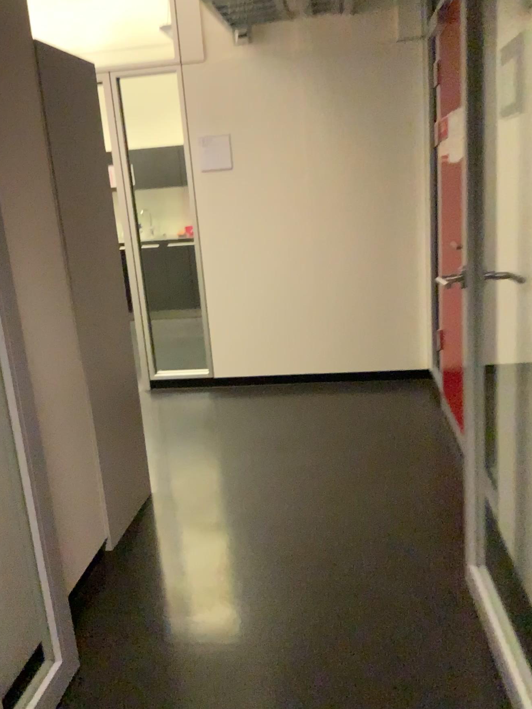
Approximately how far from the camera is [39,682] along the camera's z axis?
1787 mm

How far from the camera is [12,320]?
1.66 m

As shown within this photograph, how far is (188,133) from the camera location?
4183mm

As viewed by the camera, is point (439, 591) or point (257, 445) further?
point (257, 445)

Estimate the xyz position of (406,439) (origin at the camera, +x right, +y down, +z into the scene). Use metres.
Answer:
(0.74, 0.45, 3.43)

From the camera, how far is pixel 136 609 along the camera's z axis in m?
2.20

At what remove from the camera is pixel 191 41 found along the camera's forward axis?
158 inches

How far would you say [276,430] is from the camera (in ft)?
12.2

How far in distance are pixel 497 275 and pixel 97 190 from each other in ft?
5.06

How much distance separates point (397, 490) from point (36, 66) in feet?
7.22

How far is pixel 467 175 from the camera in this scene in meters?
1.94

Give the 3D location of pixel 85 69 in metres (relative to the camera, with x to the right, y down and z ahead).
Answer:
(-0.70, -1.11, 2.49)

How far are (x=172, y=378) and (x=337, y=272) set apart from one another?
4.67 ft

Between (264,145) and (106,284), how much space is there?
198 cm

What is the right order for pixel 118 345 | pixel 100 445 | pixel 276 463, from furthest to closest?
pixel 276 463 > pixel 118 345 > pixel 100 445

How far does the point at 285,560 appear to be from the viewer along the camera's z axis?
241cm

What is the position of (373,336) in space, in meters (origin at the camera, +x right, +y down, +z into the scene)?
(0.73, -0.12, 4.39)

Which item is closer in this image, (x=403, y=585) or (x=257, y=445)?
(x=403, y=585)

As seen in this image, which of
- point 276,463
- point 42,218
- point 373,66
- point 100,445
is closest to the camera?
point 42,218

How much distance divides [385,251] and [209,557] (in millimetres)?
2490

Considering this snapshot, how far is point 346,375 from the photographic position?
4471 mm

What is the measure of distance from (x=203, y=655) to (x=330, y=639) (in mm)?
386

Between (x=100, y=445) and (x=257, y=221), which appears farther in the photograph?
(x=257, y=221)
